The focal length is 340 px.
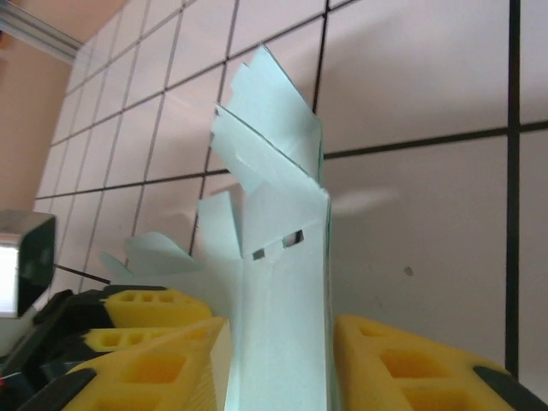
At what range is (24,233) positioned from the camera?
0.155 meters

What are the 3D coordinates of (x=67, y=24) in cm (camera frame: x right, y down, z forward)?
(-39.9, -35.7, 64.7)

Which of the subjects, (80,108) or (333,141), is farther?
(80,108)

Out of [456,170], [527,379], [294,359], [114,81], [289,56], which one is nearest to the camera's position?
[527,379]

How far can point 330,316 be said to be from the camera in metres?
0.164

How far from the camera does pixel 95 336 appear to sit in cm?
17.3

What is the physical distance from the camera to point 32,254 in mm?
165

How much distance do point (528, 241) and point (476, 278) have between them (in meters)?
0.022

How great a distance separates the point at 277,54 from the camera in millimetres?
239

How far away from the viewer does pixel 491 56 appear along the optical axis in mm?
143

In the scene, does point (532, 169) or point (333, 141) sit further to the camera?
point (333, 141)

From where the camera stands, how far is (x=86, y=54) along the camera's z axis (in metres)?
0.602

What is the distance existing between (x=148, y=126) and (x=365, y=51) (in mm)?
250

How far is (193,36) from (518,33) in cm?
28.6

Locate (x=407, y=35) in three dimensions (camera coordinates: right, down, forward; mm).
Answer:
(69, -89, 173)

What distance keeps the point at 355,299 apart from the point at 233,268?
8.9 centimetres

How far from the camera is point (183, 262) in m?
0.255
